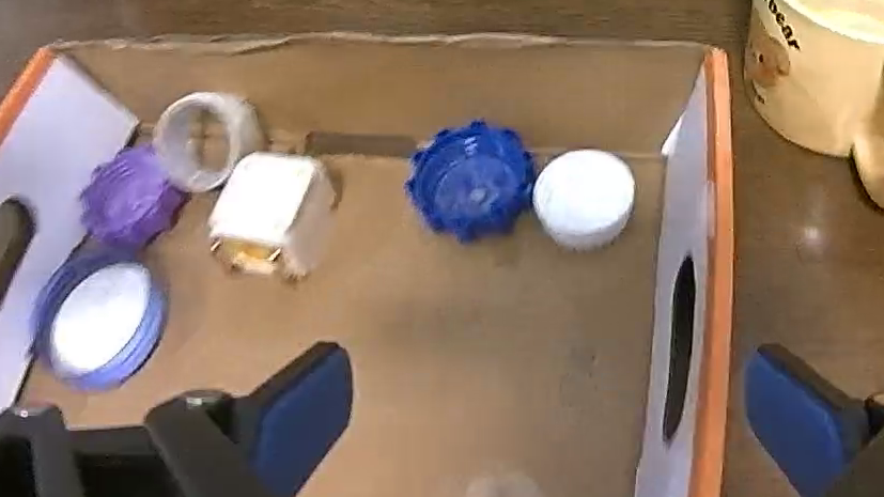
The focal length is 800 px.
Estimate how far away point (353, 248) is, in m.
0.34
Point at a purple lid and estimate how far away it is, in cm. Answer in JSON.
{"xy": [130, 201], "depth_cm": 34.3}
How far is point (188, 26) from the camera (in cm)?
46.2
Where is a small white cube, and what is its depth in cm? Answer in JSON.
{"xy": [273, 211], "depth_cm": 31.8}
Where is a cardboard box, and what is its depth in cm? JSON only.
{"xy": [540, 399], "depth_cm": 29.4}
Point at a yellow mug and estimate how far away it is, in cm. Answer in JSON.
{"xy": [861, 3], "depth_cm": 36.6}
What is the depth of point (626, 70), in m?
0.32
